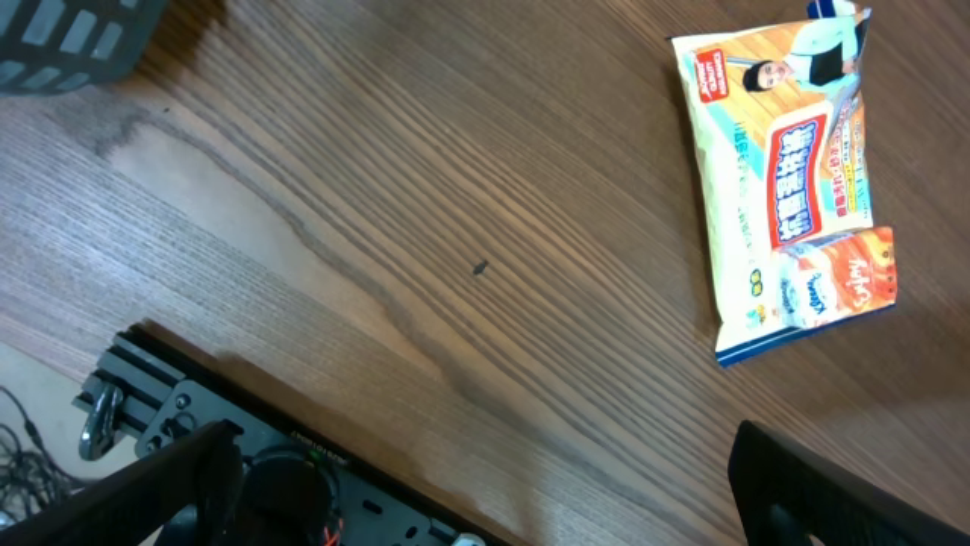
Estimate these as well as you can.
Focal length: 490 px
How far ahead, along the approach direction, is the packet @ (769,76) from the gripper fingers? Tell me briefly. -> 23.9 cm more.
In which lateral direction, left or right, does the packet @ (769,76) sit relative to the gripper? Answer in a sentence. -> For the packet @ (769,76), it's right.
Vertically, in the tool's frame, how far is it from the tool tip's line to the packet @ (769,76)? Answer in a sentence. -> Move 5.0 cm up.
